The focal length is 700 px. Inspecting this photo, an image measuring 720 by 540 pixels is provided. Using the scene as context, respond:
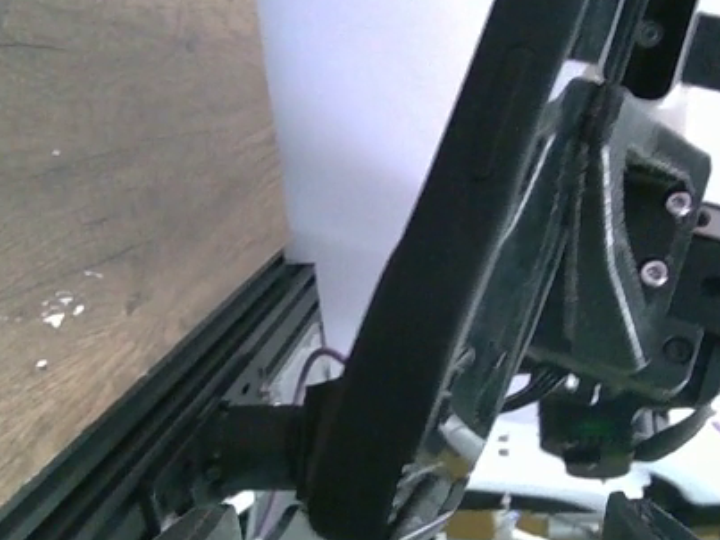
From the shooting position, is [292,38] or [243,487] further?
[292,38]

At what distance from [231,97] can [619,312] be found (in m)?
0.50

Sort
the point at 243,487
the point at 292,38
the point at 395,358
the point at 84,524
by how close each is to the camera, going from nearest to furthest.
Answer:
the point at 395,358 → the point at 84,524 → the point at 243,487 → the point at 292,38

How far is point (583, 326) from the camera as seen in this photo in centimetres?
17.5

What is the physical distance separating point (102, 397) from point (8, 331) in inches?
3.28

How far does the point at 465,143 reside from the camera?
0.09m

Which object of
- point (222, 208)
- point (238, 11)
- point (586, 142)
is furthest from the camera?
point (238, 11)

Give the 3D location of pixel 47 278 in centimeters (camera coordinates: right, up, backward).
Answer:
(-15.6, -0.4, -36.4)

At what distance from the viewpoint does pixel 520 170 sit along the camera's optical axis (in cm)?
8.3

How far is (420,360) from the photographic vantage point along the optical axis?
0.08m

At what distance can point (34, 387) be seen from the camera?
13.80 inches

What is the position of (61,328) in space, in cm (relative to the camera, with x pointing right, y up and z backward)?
(-15.3, -3.0, -37.3)

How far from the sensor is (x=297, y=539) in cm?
69.0

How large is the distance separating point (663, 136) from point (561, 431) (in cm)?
19.7

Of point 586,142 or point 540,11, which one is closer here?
point 540,11

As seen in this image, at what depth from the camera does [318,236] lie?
786 mm

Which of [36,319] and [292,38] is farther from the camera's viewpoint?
[292,38]

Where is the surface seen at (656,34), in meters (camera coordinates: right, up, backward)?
(0.092, 0.073, -0.212)

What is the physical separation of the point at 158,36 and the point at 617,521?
475 millimetres

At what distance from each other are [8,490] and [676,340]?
0.971 feet

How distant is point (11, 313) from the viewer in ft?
1.11

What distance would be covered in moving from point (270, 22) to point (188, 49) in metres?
0.21

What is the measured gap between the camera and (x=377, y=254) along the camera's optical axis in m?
0.78
